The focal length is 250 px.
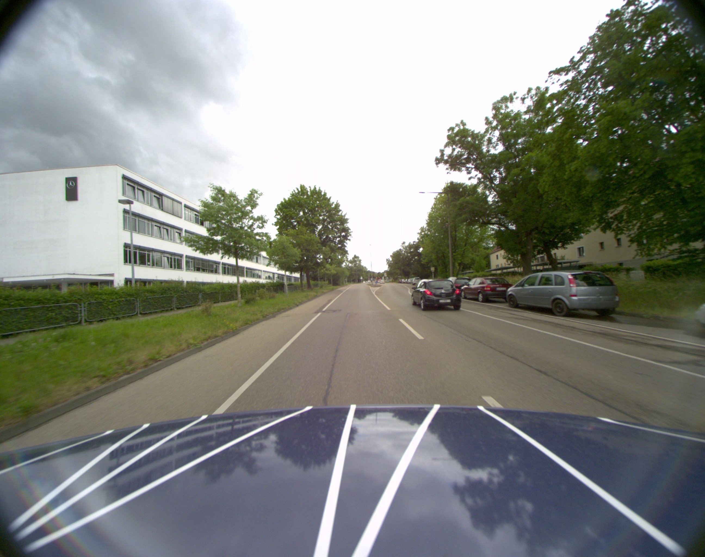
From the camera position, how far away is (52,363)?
4.29 metres

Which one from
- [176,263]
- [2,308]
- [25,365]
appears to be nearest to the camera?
[25,365]

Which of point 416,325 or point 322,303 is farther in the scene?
point 322,303

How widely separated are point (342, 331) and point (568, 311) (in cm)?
756

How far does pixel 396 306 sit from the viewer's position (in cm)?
1435

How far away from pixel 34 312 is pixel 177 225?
29809 mm

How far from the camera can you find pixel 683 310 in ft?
25.2

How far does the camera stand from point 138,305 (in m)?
12.4

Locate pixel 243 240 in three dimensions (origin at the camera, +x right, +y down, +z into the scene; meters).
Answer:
(-5.42, -1.98, 12.17)

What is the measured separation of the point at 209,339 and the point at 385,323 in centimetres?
554

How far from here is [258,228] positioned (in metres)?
12.7

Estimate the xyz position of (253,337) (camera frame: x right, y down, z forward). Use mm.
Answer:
(-3055, 1732, 7574)

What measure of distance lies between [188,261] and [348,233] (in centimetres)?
2423

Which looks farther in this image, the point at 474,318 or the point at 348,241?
the point at 348,241

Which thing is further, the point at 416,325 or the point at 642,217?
the point at 642,217

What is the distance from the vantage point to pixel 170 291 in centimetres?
1473

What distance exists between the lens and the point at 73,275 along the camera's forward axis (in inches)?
858

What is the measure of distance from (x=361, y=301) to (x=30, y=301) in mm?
15086

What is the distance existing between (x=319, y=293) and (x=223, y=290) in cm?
978

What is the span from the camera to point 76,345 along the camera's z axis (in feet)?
17.1

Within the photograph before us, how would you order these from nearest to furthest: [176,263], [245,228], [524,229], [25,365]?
1. [25,365]
2. [245,228]
3. [524,229]
4. [176,263]

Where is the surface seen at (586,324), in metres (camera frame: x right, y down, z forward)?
(7.19, 1.35, 7.66)

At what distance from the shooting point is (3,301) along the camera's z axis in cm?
772
